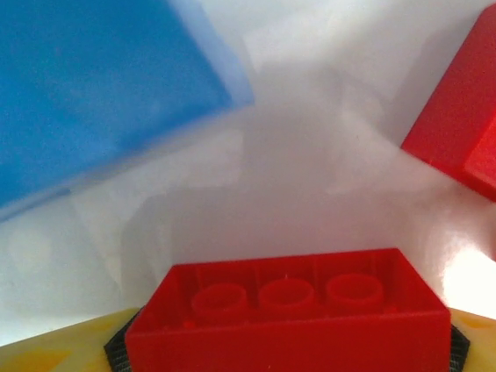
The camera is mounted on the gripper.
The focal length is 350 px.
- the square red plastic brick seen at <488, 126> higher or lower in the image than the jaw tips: higher
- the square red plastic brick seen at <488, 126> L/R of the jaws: right
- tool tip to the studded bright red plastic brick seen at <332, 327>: 3cm
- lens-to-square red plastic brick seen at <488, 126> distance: 6cm
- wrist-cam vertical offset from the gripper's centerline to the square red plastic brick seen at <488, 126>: 6cm up
